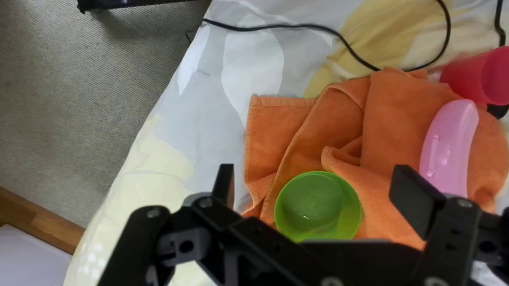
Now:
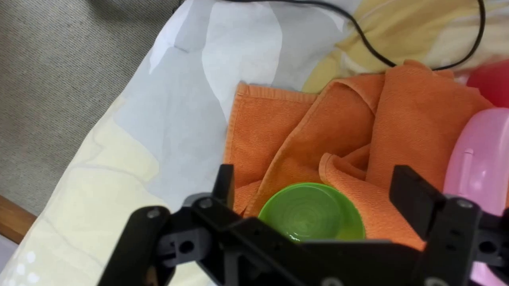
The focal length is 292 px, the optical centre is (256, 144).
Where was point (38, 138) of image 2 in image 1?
[68, 151]
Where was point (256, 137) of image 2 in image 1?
[269, 138]
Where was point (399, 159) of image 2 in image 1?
[385, 147]
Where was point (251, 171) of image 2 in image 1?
[267, 165]
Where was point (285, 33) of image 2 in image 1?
[285, 53]
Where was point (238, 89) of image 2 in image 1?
[252, 101]
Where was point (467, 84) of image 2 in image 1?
[440, 79]
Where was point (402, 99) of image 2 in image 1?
[384, 98]
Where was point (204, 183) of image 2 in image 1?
hidden
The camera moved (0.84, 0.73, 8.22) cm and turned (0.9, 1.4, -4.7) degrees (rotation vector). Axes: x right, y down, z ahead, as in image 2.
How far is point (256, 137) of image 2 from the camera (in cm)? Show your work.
Match in image 1: (269, 138)
Lens distortion: small
Corrected for the turn = (269, 138) rotated by (-0.9, -1.4, 4.7) degrees = (262, 143)
Disparity in x = 262 − 256 = 6 px, too small to triangulate
Estimated depth ≈ 34.2 cm
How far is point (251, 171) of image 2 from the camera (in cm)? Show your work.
Match in image 1: (267, 165)
Lens distortion: small
Corrected for the turn = (267, 165) rotated by (-0.9, -1.4, 4.7) degrees = (258, 170)
Disparity in x = 258 − 251 = 7 px, too small to triangulate
Estimated depth ≈ 34.6 cm
